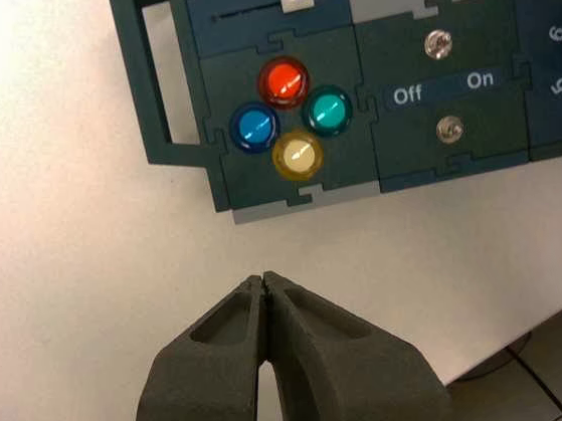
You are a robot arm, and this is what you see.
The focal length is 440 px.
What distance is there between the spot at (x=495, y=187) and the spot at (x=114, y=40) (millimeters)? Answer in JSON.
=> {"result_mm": 347}
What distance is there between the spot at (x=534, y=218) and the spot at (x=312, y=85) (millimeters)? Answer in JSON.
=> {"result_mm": 251}
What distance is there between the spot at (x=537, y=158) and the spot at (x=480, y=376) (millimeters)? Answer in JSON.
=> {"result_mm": 414}
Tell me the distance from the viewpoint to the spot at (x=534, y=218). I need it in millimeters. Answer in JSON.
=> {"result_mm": 405}
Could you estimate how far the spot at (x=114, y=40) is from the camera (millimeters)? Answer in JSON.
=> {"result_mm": 349}
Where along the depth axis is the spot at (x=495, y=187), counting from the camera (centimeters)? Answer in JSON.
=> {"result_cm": 39.7}
